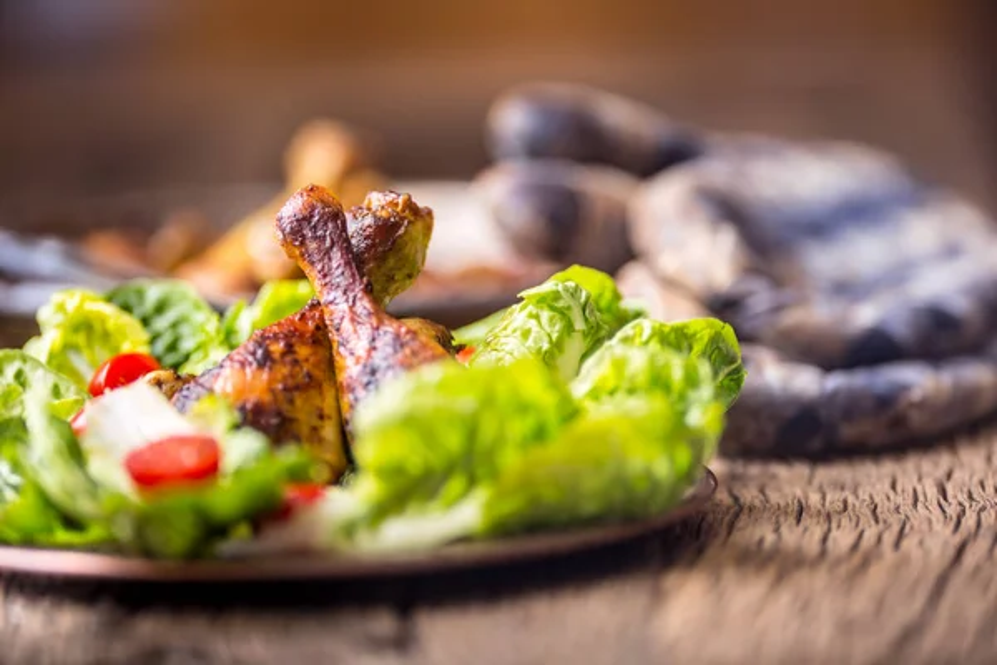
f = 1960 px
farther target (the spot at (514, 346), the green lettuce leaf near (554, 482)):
the spot at (514, 346)
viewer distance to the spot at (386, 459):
22 in
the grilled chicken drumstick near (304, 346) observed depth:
25 in
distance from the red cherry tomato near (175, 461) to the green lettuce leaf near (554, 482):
4 in
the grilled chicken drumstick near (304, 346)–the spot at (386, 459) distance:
4 in
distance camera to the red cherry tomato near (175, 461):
22 in
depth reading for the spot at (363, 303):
26 in
